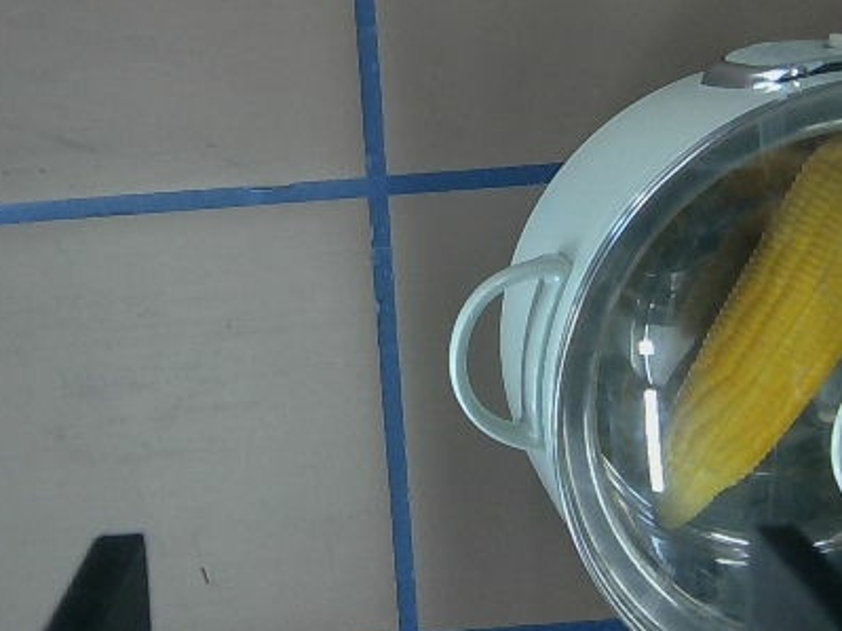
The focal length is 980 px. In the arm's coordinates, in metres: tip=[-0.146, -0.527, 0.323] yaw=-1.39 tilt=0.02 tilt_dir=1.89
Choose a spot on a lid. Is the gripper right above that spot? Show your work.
Lid: at (613, 513)
Spot straight below the gripper: (400, 248)
Error right in the image: about 0.077 m
Error up in the image: about -0.081 m
Image right, in the arm's axes = (cos(yaw), sin(yaw)) = (cos(-1.39), sin(-1.39)) = (0.180, -0.984)
Image up, in the arm's axes = (-sin(yaw), cos(yaw)) = (0.984, 0.180)
Move = error right * image right + error up * image up = 0.077 * (0.180, -0.984) + (-0.081) * (0.984, 0.180) = (-0.066, -0.090) m
New position = tip + move = (-0.146, -0.527) + (-0.066, -0.090) = (-0.212, -0.617) m
Length of the move = sqrt((-0.066)^2 + (-0.090)^2) = 0.112 m
Lined up (within 0.02 m)? 0.112 >= 0.02, so no
